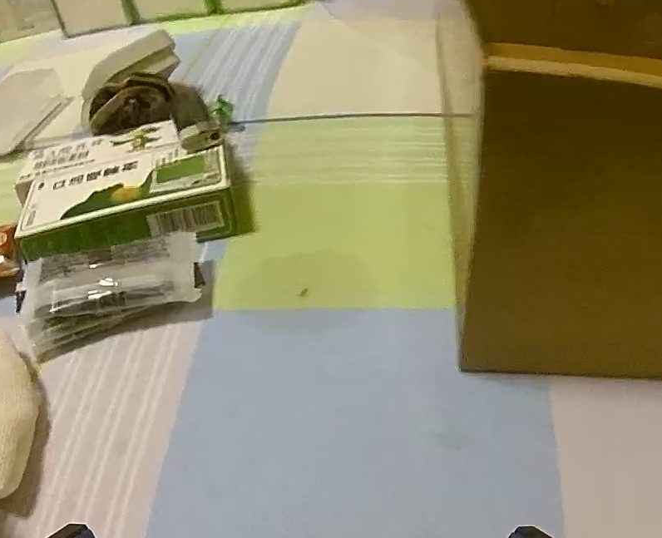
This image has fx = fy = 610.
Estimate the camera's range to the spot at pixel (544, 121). ~166mm.
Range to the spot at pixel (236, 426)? ~235mm.
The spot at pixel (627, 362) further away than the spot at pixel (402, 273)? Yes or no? No.
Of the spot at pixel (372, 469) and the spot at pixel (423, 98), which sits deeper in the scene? The spot at pixel (423, 98).
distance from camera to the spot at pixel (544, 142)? ~171mm.
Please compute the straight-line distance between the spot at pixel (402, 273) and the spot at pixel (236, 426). ~108mm.
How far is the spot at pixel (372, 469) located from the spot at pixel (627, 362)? ~111mm.
